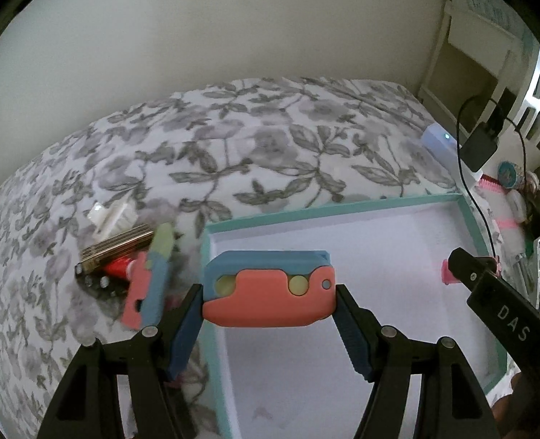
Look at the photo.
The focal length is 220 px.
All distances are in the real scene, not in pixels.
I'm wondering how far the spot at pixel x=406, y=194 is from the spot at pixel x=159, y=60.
48.1 centimetres

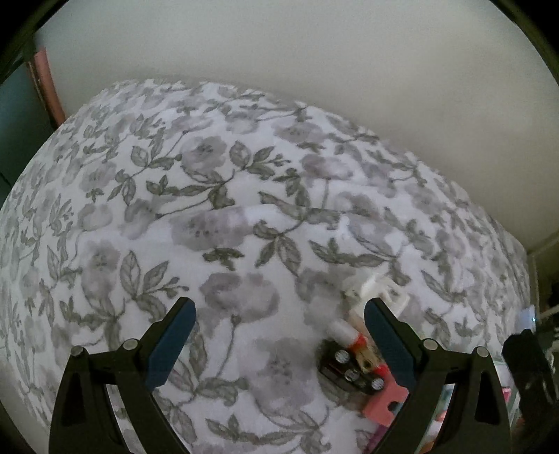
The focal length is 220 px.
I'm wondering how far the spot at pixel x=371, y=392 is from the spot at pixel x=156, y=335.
16.5 centimetres

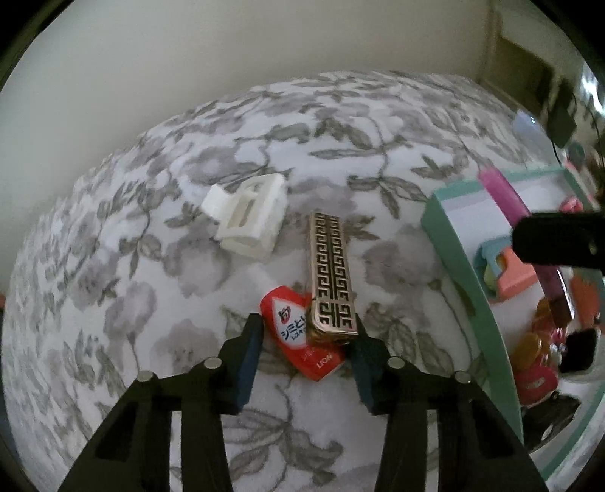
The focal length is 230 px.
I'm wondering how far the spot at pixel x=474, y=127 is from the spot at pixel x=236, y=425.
38.5 centimetres

